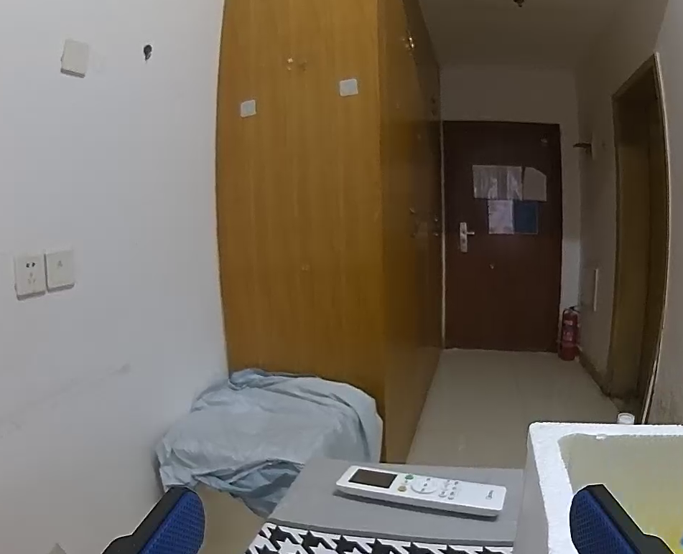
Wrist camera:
how far away is the air-conditioner remote located at x=420, y=491 from the spot at x=558, y=251
Use a full sentence. The segment joining the spot at x=558, y=251 and the air-conditioner remote located at x=420, y=491 has a length of 11.6 ft.
how far away is the spot at x=298, y=186 from the spot at x=620, y=109
Use a full sentence. The segment joining the spot at x=620, y=109 and the spot at x=298, y=186 has a length of 7.0 ft.
how far away is the spot at x=77, y=150 from the spot at x=449, y=89
Use a full sentence. The segment joining the spot at x=449, y=89 and the spot at x=77, y=150 has a length of 11.2 ft.
how far away is the spot at x=511, y=290 from the spot at x=373, y=36
Use a full sentence. The segment joining the spot at x=373, y=36 and the spot at x=511, y=290 has a length of 9.3 ft.
Could you estimate how far the spot at x=558, y=251 is from the camera? Use a full sentence. The spot at x=558, y=251 sits 11.4 ft from the camera.
Estimate the distance between the camera and the air-conditioner remote located at x=420, y=491. Use a full sentence. Measured from the camera, the air-conditioner remote located at x=420, y=491 is 1.4 ft away.
